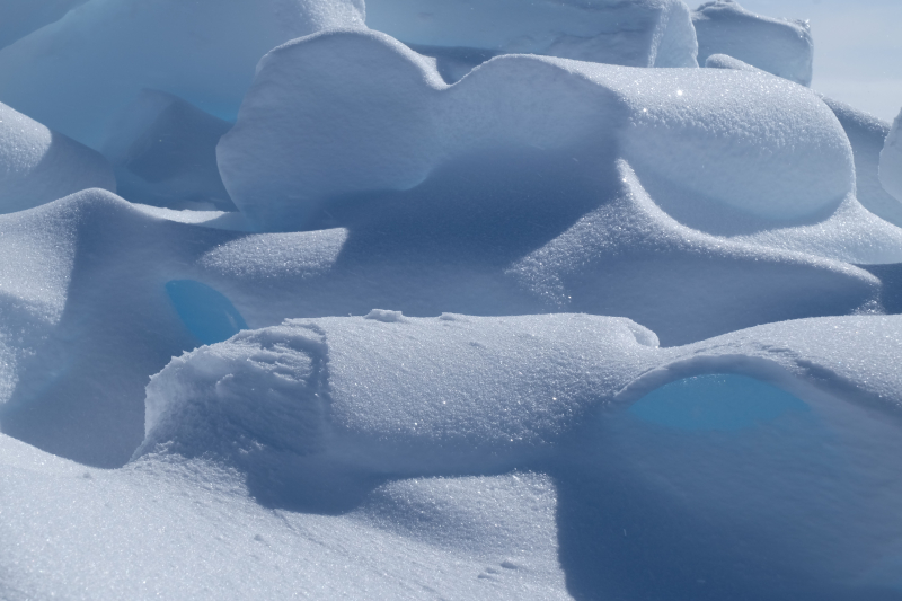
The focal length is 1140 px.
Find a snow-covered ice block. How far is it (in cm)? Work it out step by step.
Position in the image: (565, 108)
Edge pixels: (240, 117), (845, 135)
Size in the image = sqrt((845 - 240)**2 + (135 - 117)**2) = 605 px
True size ~ 240.0 cm
Depth = focal length * true size / size in the image = 1140 * 240.0 / 605 = 452.2 cm
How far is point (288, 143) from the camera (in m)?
4.61
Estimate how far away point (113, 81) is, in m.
5.55
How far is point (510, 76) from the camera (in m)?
4.30
